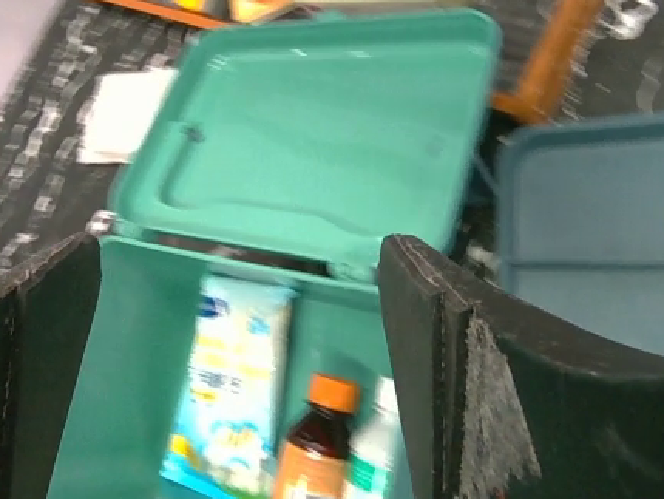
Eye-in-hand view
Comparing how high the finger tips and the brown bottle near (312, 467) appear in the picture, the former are higher.
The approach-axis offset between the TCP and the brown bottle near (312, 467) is 0.7 centimetres.
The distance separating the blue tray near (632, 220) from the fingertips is 27.7 centimetres.
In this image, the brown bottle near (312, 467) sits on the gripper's right.
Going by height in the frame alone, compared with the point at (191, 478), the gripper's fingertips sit higher.
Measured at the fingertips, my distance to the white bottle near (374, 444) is 22.8 centimetres.
